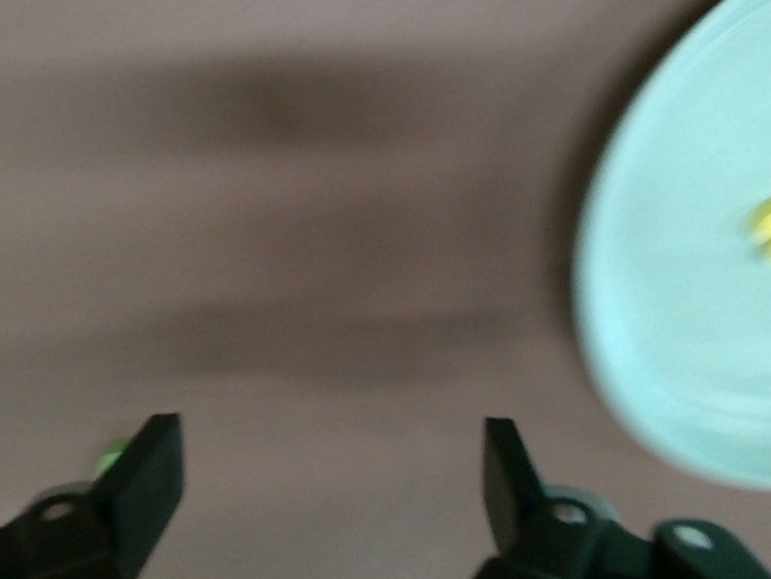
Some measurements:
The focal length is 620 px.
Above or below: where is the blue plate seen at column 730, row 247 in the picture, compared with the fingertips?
above
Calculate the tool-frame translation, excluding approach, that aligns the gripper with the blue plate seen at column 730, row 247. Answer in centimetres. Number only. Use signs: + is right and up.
+13.8, +4.3
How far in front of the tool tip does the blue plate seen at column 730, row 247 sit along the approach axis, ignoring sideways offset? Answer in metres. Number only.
0.060
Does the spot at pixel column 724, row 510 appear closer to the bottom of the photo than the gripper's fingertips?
yes
